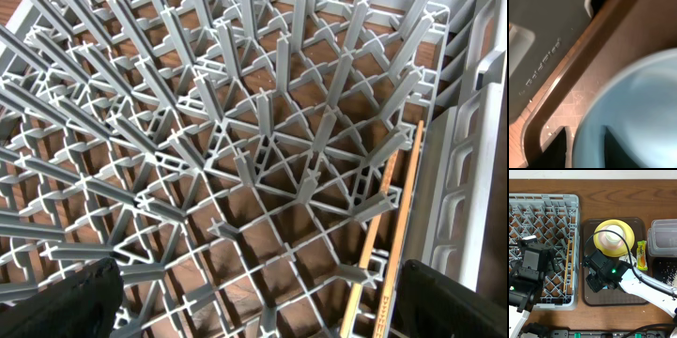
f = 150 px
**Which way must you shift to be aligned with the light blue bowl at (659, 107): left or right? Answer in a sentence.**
To line up with the light blue bowl at (659, 107), the gripper must shift right.

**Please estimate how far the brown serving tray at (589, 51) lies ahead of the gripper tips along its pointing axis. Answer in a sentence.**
To be level with the brown serving tray at (589, 51), the gripper must still advance 66 mm.

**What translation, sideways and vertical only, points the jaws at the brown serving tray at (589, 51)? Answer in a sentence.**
The lateral and vertical move bringing the gripper in line with the brown serving tray at (589, 51) is 5 mm to the right and 40 mm up.

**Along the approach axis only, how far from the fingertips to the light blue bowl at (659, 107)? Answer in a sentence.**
The gripper's remaining advance to be level with the light blue bowl at (659, 107) is 19 mm.

